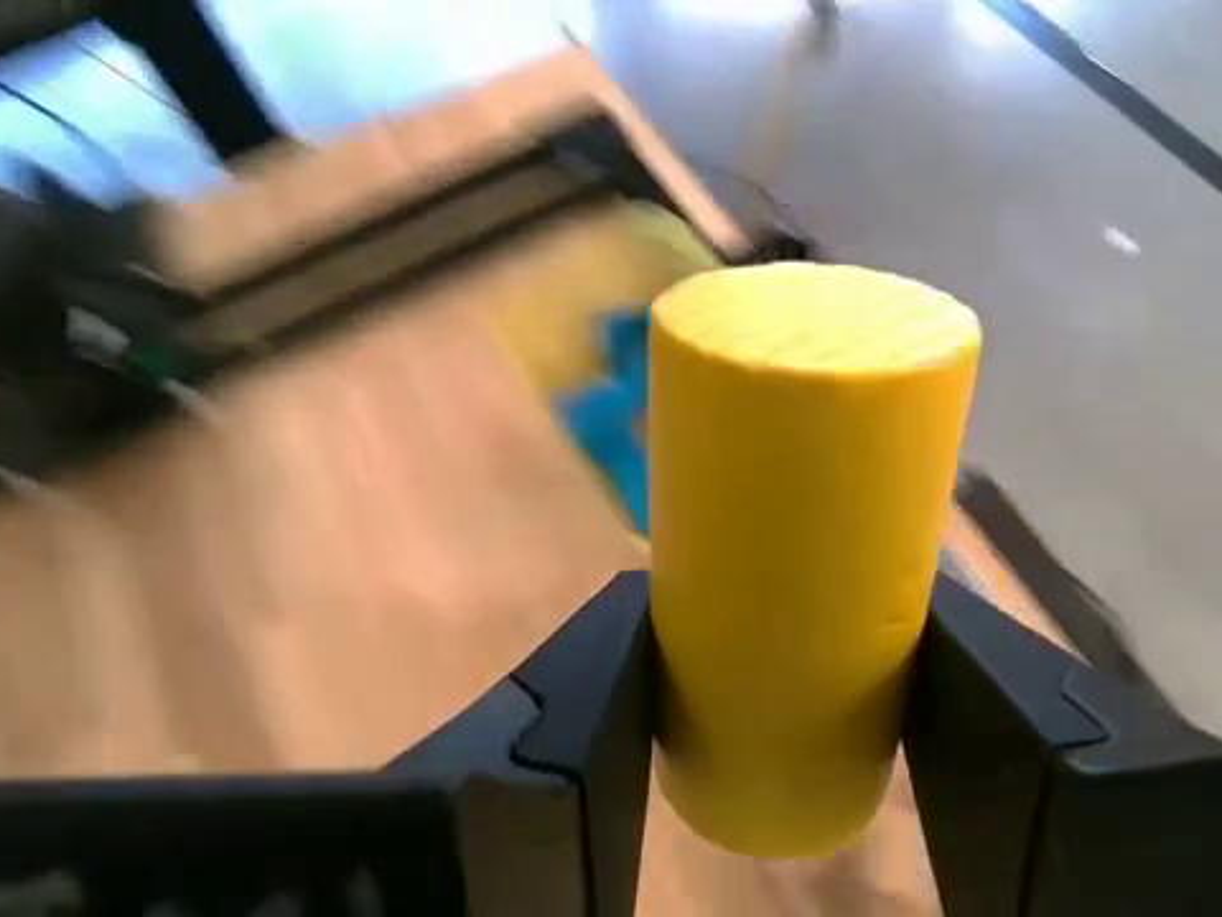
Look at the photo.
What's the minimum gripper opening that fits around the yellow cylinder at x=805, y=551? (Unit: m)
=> 0.028 m or so.
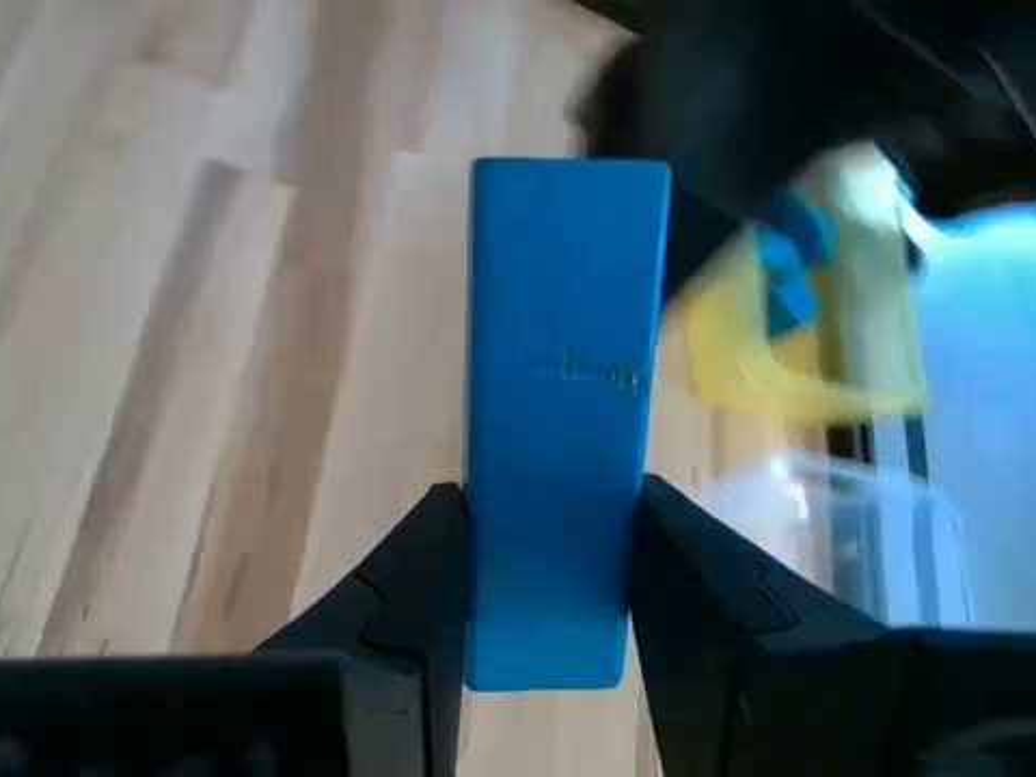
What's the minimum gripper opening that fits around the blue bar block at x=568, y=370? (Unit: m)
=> 0.023 m or so.
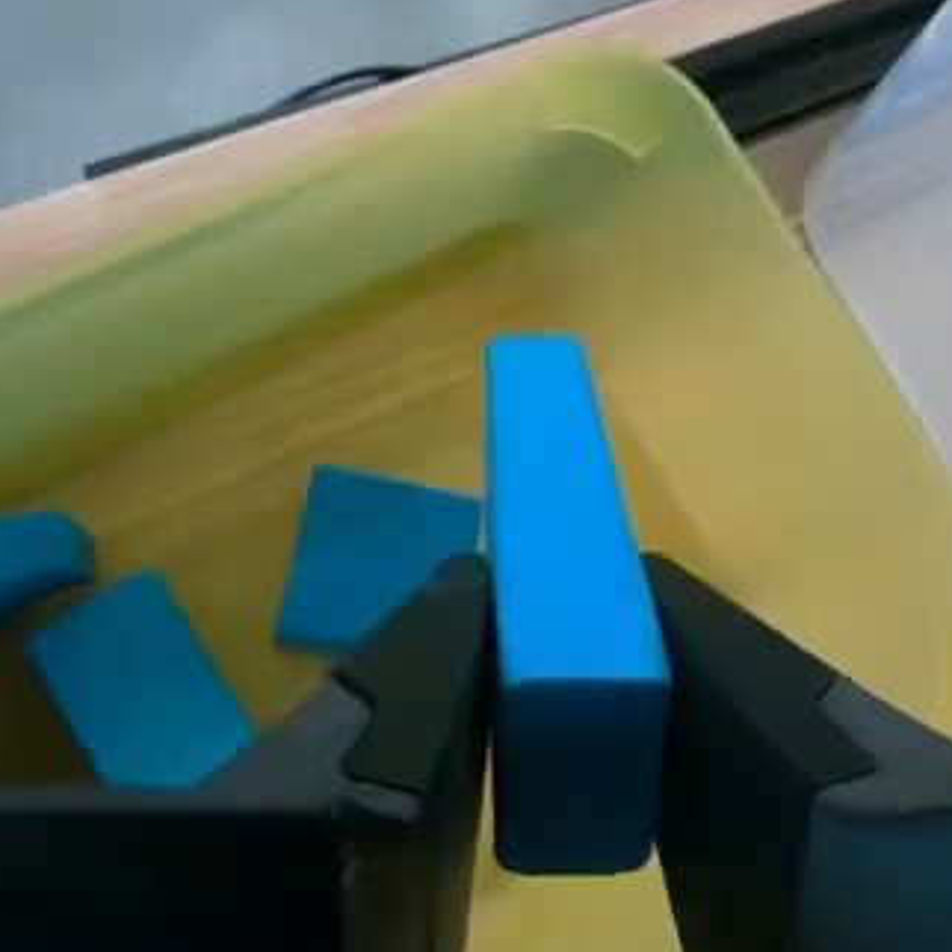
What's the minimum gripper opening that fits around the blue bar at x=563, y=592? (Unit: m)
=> 0.014 m or so.
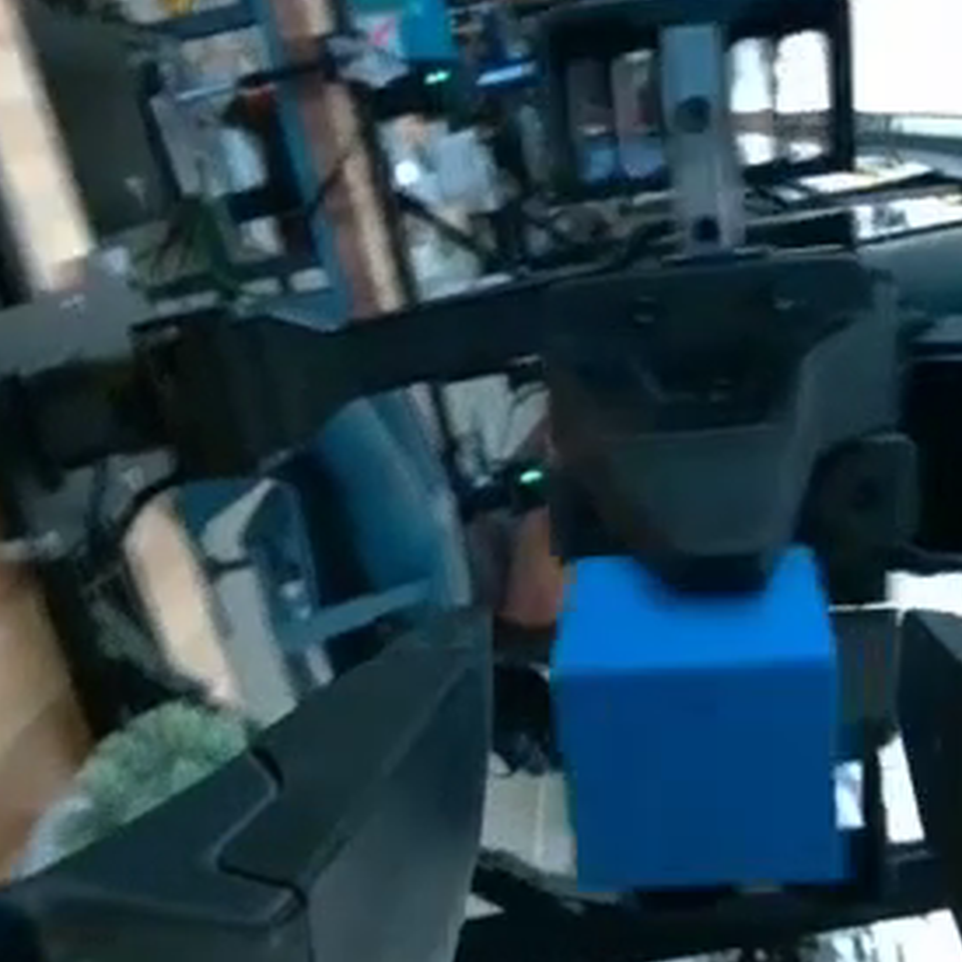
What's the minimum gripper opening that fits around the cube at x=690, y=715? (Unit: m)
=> 0.030 m or so.
